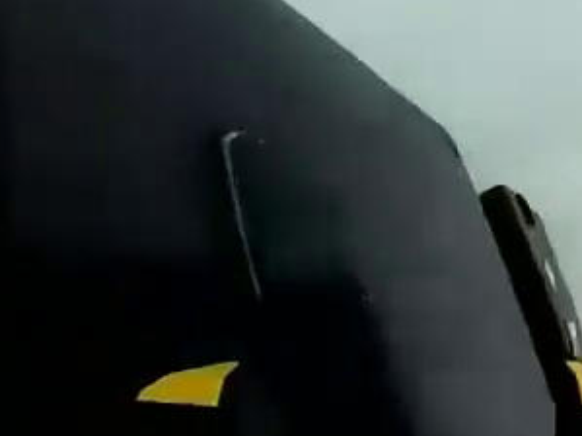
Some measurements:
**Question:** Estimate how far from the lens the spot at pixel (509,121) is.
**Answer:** 62.3 centimeters.

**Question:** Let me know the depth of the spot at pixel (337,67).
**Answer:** 32.5 centimeters.

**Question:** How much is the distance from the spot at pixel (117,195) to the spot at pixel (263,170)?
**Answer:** 8.1 centimeters.

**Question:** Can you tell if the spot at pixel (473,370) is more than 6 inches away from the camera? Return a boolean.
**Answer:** True

